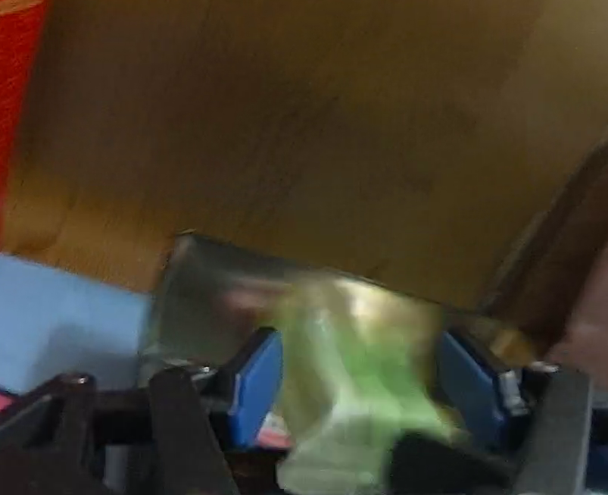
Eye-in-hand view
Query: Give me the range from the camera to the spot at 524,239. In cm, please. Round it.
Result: Looks like 40 cm.
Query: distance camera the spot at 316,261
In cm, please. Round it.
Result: I'd estimate 38 cm.
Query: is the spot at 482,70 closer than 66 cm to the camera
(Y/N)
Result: Y
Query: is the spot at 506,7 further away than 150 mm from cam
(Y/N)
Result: Y
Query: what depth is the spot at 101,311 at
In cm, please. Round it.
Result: That's 30 cm.
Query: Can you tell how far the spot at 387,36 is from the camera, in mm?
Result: It's about 294 mm away.
